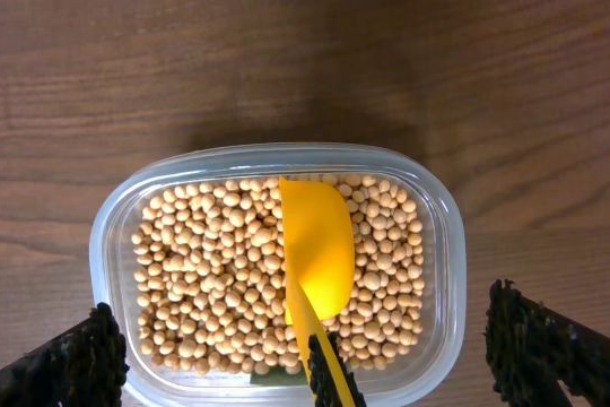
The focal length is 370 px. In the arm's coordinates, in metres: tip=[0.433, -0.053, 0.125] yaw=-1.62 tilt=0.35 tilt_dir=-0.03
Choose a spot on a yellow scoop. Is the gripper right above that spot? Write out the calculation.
Yellow scoop: pixel (316, 221)
Where the gripper would land: (293, 282)
Offset right in the image ≈ 0.009 m
Offset up in the image ≈ 0.022 m
Image right, in the arm's axes = (cos(yaw), sin(yaw)) = (cos(-1.62), sin(-1.62)) = (-0.049, -0.999)
Image up, in the arm's axes = (-sin(yaw), cos(yaw)) = (0.999, -0.049)
Move = offset right × image right + offset up × image up = 0.009 × (-0.049, -0.999) + 0.022 × (0.999, -0.049) = (0.022, -0.010) m
New position = tip + move = (0.433, -0.053) + (0.022, -0.010) = (0.455, -0.063) m
Distance to move = √(0.022² + (-0.010)²) = 0.024 m
Lined up (within 0.02 m)? 0.024 ≥ 0.02, so no
